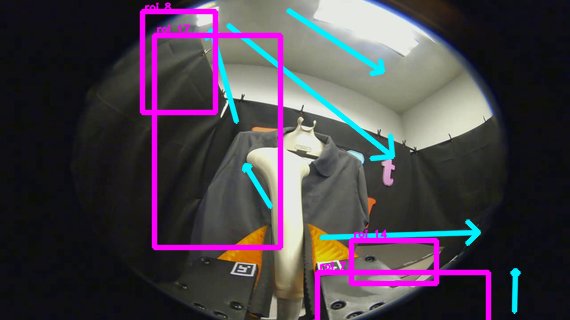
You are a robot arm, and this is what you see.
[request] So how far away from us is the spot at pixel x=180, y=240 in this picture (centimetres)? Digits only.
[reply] 65.4
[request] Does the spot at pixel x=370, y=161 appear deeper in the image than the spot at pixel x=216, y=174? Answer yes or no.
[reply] Yes
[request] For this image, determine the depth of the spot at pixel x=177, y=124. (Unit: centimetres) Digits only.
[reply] 66.6
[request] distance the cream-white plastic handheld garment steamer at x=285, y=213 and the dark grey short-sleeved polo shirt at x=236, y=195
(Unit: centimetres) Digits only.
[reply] 25.9
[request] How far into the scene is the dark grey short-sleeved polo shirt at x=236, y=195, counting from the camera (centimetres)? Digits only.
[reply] 34.7
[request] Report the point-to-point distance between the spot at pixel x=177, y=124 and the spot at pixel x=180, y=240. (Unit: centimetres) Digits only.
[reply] 89.0
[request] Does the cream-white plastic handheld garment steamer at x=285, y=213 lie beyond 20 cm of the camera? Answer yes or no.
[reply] No
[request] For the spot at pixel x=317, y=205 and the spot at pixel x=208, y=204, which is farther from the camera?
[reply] spot at pixel x=317, y=205
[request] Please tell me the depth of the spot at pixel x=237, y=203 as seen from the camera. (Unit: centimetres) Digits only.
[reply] 34.1
